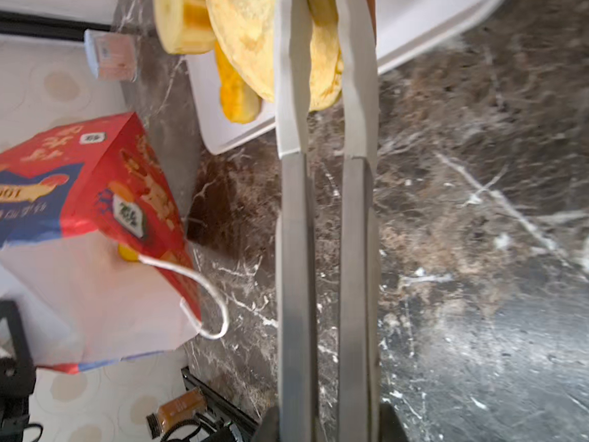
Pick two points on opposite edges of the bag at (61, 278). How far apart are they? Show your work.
Actual span ≈ 24.2 cm
Edge pixels: (2, 152), (102, 364)
Span in pixels = √((102 − 2)² + (364 − 152)²) = 234 px
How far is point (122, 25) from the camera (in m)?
0.640
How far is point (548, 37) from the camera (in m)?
0.157
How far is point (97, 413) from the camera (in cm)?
70.7
